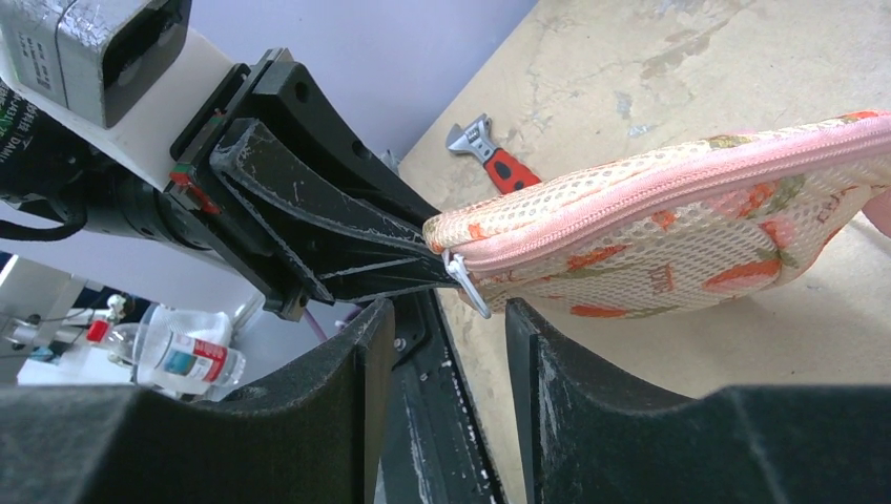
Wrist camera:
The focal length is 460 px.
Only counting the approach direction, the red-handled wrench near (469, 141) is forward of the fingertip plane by 376 millimeters.
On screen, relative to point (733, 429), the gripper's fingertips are higher.
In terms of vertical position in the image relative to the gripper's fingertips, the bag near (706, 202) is further up.
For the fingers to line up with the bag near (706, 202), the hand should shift 61 millimeters right.
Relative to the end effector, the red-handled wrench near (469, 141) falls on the right.
